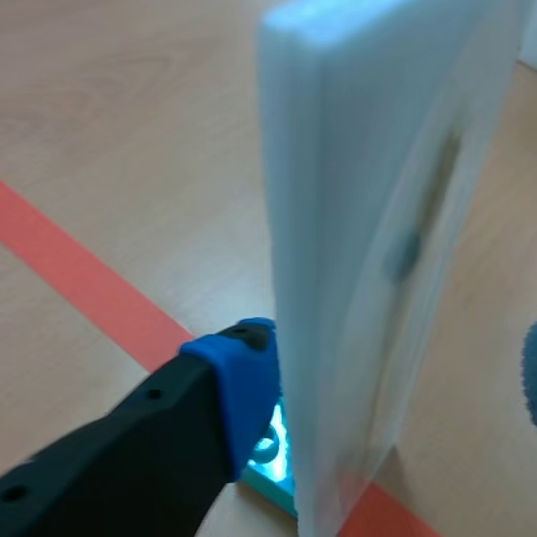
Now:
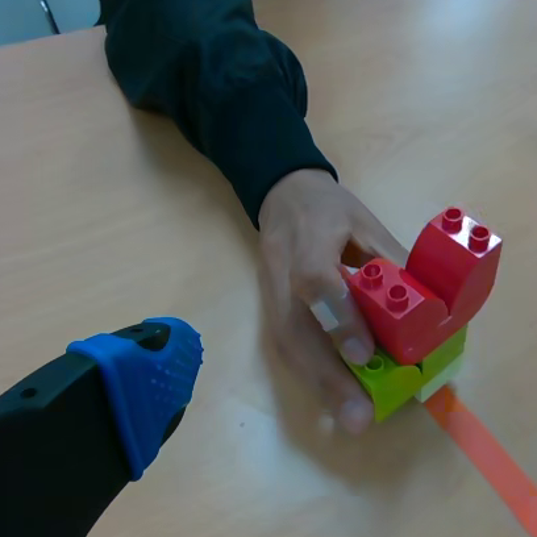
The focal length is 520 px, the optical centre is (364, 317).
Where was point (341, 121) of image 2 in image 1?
[86, 47]
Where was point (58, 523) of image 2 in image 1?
on the gripper
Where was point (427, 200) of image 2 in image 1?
[232, 136]
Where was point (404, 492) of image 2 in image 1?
out of view
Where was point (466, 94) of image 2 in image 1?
out of view
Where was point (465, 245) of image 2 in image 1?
moved
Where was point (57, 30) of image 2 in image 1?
out of view
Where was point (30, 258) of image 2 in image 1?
out of view
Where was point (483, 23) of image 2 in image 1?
out of view
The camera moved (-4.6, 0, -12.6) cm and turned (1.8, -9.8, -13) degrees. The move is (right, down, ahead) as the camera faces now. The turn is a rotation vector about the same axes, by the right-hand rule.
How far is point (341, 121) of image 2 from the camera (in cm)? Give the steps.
In image 1: (86, 47)
Lens distortion: small
With the camera's turn undone = (86, 47) rotated by (-1.8, 9.8, 13) degrees = (253, 42)
Parallax in x = 253 - 341 = -88 px
Pixels from centre = 253 - 364 = -111 px
Depth = (focal length * move right - pixels from centre * move ahead) / parallax = (520 * (-4.6) - (-111) * (-12.6)) / (-88) = (-2392 - 1398.6) / (-88) = -3790.6 / (-88) = 43.1 cm
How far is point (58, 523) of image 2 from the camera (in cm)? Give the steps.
In image 1: it moves with the camera, so can't triangulate
Estimated depth ≈ 7.6 cm
